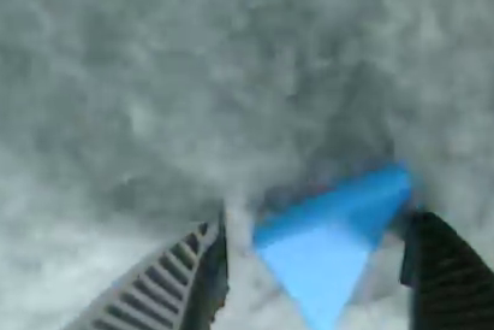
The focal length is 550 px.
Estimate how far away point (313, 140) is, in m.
0.116
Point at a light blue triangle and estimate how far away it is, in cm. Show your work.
Pixel: (326, 252)
Edge pixels: (283, 287), (410, 193)
Size in pixels = sqrt((410 - 283)**2 + (287 - 193)**2) = 158 px
Actual size ~ 3.5 cm
Distance from the camera = focal length * actual size / size in pixels = 550 * 3.5 / 158 = 12.2 cm
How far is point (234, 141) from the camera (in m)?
0.115
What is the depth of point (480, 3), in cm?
10.5
